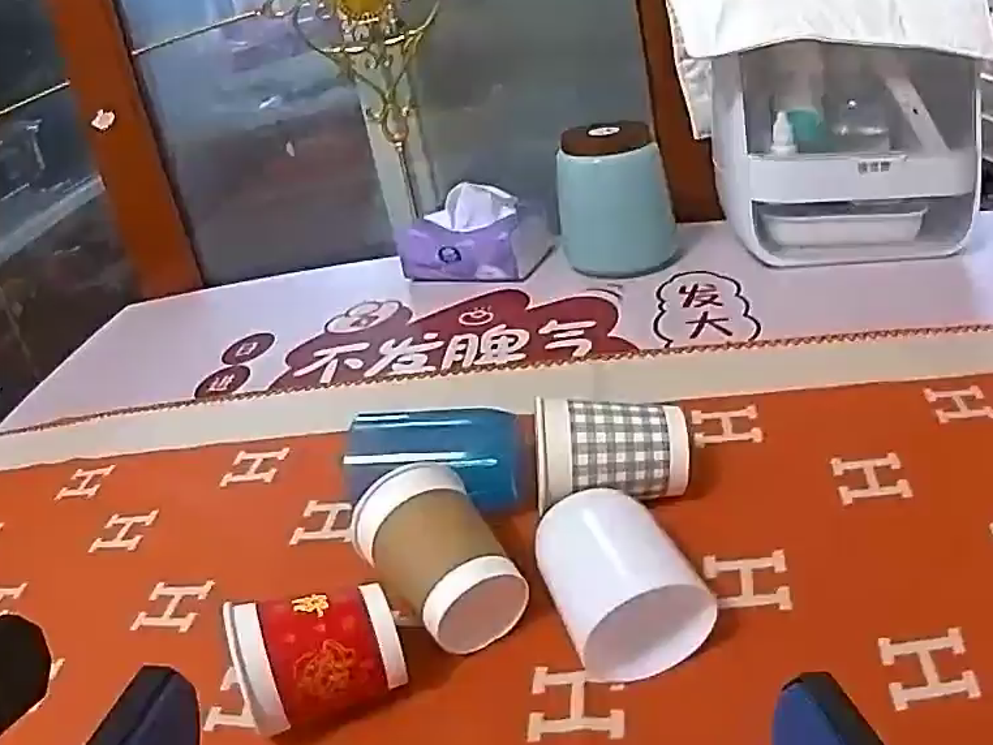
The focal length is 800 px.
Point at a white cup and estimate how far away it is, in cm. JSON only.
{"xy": [635, 610], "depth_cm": 36.8}
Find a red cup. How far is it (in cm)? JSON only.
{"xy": [317, 657], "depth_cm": 37.8}
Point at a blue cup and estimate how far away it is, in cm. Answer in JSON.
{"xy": [476, 444], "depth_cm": 49.7}
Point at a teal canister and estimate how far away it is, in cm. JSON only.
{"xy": [614, 186], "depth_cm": 74.6}
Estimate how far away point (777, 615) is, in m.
0.409
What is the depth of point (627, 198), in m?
0.751
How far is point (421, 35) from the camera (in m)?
0.850
